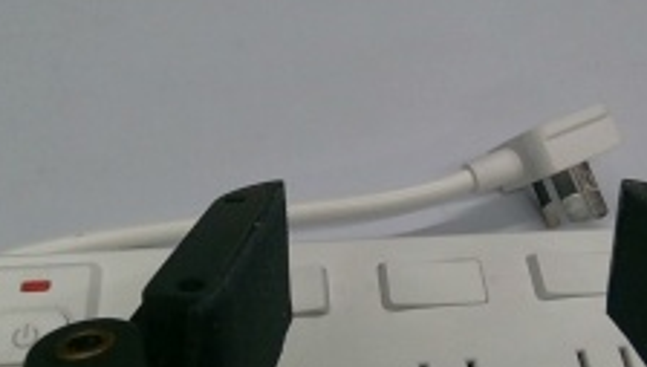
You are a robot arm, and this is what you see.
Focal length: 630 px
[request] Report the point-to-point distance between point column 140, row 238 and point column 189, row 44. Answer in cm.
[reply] 9.4 centimeters
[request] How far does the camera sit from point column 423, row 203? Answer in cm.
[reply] 19.7 centimeters
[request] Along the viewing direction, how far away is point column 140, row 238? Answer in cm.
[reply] 19.5 centimeters
